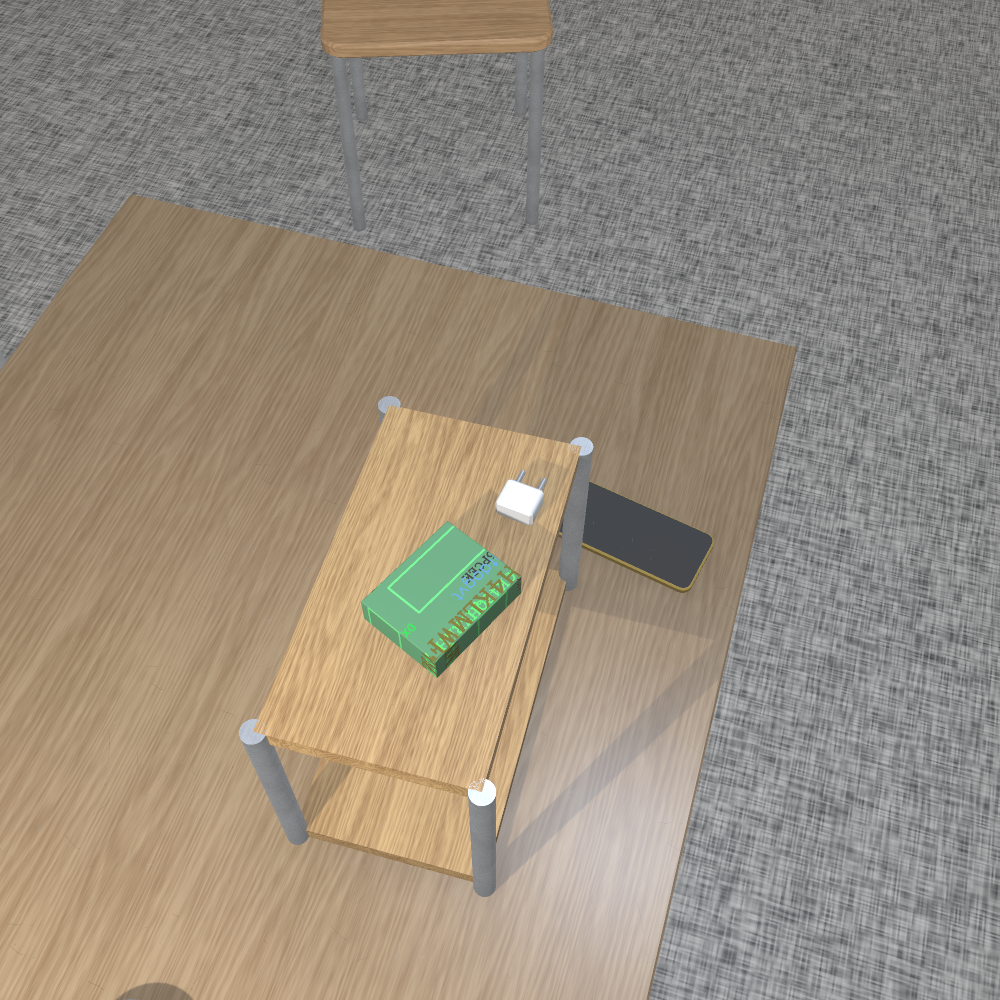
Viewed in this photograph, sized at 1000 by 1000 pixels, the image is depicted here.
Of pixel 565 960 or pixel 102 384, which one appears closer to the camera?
pixel 565 960

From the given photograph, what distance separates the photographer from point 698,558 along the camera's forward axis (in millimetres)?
1155

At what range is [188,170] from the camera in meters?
2.616

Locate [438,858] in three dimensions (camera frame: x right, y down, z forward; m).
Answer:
(-0.053, 0.306, 0.974)

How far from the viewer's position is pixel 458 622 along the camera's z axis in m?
0.835

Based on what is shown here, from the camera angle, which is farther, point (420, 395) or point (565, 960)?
point (420, 395)

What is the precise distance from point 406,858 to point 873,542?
1.334 metres

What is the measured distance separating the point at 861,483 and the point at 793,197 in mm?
788

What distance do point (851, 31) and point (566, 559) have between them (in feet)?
7.790

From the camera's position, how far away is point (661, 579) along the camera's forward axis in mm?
1141

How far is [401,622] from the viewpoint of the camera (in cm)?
83.5

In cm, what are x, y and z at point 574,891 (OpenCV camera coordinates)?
(6.4, 33.5, 97.6)

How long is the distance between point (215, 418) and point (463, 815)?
0.536 m

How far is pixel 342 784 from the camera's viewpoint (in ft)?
3.316

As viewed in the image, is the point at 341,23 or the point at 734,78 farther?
the point at 734,78

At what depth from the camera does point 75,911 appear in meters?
0.966

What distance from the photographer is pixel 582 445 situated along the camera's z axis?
961mm

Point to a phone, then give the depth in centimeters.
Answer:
(643,539), 116.7 centimeters
